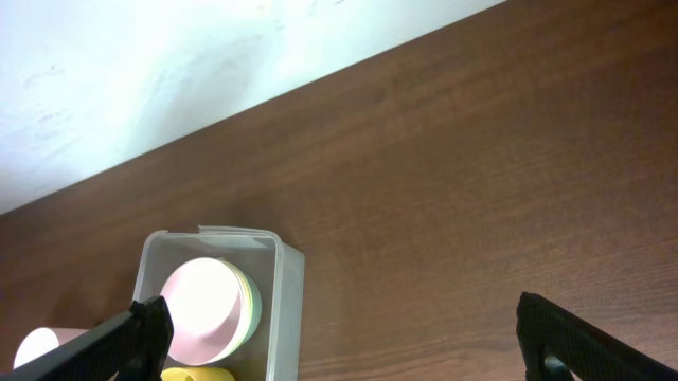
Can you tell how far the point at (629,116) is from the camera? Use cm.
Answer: 38.7
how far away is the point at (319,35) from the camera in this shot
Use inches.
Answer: 18.4
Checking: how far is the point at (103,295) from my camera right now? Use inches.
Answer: 21.3
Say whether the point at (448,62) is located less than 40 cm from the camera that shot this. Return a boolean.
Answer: false
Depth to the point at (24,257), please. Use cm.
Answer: 62.2
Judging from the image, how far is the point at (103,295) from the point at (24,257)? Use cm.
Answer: 21.9
